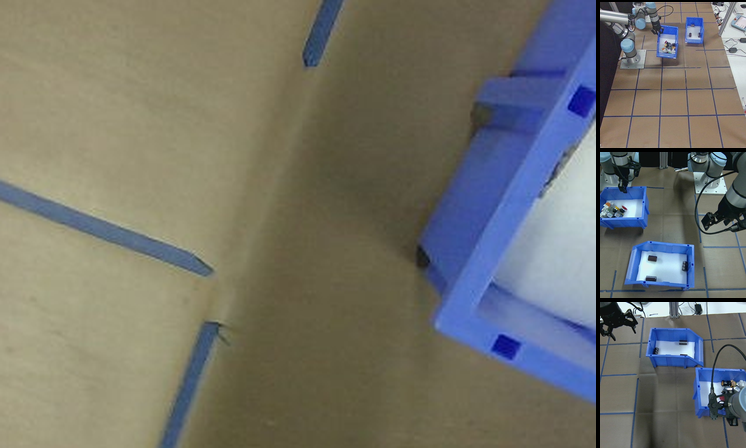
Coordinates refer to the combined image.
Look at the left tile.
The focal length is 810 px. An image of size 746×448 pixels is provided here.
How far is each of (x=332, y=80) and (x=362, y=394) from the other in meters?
0.17

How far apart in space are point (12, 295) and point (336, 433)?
19.1 centimetres

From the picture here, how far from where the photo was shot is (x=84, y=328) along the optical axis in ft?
1.43

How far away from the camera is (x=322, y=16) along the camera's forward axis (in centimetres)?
40.7

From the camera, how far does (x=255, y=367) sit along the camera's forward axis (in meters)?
0.44

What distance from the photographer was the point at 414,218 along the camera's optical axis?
425 mm

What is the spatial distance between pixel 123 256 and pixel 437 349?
177mm

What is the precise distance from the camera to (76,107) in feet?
1.36

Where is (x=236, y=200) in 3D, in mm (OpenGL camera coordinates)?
(-32, 12, -423)

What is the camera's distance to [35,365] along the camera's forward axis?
439 millimetres

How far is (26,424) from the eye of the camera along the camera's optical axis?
446 mm

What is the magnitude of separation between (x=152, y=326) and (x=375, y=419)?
13.3 cm

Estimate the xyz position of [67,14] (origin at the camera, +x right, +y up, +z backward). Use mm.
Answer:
(-114, 103, -406)

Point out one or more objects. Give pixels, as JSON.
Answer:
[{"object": "box", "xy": [567, 175]}]

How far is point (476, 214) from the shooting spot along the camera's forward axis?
0.36m
